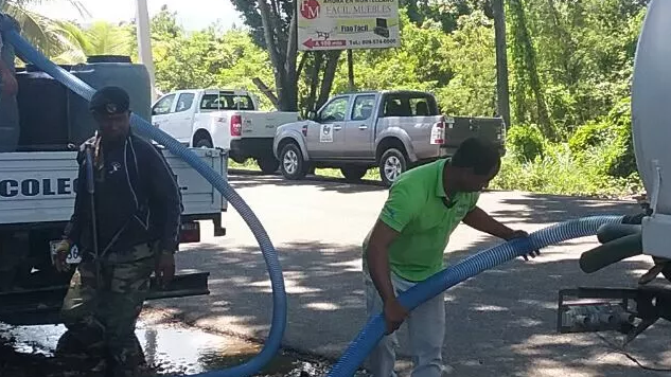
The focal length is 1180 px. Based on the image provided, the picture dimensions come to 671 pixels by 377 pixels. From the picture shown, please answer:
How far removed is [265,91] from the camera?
1175 inches

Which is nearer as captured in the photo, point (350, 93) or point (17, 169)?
point (17, 169)

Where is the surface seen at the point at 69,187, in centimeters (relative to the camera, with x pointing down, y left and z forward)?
(0, 167, 744)

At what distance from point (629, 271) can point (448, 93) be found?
76.4 ft

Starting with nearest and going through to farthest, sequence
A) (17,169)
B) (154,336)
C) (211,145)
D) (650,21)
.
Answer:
(650,21) → (17,169) → (154,336) → (211,145)

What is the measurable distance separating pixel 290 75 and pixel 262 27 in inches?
67.8

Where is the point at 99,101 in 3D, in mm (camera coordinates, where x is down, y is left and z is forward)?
(-437, 1180, 5905)

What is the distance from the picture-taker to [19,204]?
7270mm

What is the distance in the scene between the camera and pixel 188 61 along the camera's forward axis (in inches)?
1856

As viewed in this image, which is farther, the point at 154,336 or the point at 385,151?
the point at 385,151

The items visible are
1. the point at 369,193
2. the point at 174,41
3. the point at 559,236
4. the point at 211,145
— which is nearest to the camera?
the point at 559,236

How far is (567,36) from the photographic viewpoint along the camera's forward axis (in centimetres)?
3041

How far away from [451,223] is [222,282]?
19.0 ft

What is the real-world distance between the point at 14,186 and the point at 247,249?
588 cm

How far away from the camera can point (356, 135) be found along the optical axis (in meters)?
21.9

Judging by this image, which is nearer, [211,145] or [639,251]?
[639,251]

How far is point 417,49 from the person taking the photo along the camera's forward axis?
3703 centimetres

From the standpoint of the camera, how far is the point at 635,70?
428 cm

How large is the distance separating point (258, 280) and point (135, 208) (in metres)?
5.15

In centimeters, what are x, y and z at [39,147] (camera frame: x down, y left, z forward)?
(-30, 220, 880)

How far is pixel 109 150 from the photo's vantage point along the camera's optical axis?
19.7ft

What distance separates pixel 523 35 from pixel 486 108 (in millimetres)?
4879

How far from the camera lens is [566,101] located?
2845 cm
